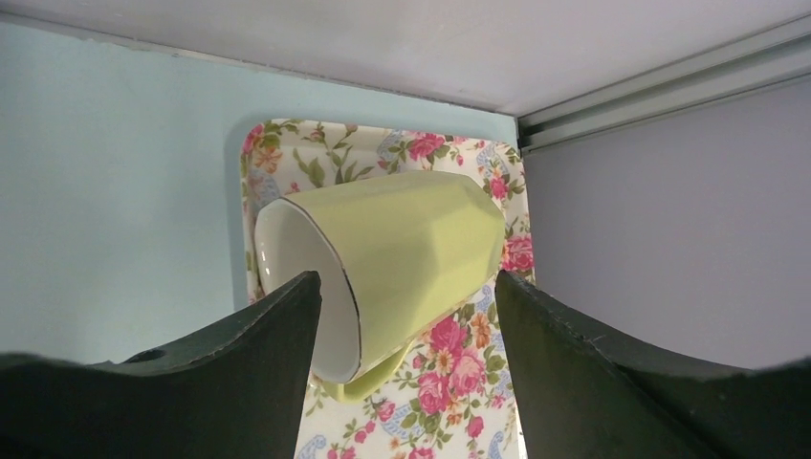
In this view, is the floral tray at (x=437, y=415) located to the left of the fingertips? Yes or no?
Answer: no
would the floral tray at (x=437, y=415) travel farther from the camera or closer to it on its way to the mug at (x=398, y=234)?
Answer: closer
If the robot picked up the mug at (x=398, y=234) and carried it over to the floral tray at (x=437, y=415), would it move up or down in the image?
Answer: down
